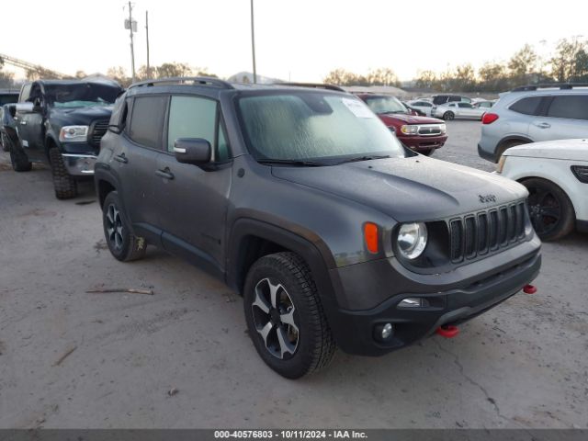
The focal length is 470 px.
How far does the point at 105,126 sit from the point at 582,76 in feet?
211

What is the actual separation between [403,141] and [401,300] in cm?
962

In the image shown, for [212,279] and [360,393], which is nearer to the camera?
[360,393]

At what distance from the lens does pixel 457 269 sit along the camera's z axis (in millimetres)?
2551

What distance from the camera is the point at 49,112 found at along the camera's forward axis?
27.0 feet

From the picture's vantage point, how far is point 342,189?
2670 millimetres

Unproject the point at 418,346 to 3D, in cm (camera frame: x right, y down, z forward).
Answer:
(88, 89, 332)

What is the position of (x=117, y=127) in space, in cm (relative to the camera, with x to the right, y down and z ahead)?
(-178, -94, 471)

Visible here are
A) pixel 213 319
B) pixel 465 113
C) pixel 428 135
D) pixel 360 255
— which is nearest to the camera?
pixel 360 255

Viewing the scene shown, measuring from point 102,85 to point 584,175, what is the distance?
8711 mm

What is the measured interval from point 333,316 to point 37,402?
71.0 inches

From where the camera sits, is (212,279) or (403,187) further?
(212,279)

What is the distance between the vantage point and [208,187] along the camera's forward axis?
3316 mm

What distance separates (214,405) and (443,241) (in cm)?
160

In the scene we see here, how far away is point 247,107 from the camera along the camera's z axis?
334cm

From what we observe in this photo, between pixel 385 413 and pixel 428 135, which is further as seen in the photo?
pixel 428 135

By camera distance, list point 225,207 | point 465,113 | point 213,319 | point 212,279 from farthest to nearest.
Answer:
point 465,113, point 212,279, point 213,319, point 225,207

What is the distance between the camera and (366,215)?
2428 mm

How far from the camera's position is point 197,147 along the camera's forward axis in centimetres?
306

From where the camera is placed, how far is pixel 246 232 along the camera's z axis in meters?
2.96

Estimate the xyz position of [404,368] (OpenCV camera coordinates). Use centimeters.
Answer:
(73, 97, 307)

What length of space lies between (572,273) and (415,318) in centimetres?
304

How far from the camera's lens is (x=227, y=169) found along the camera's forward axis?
319 cm
